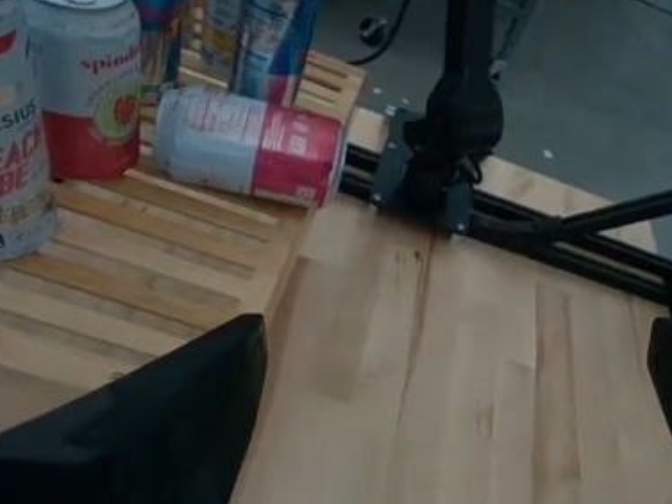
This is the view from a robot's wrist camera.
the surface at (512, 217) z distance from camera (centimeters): 72.8
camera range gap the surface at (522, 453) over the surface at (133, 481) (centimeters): 46.2
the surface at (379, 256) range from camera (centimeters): 65.7
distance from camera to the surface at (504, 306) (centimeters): 64.9
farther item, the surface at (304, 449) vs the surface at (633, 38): surface at (633, 38)
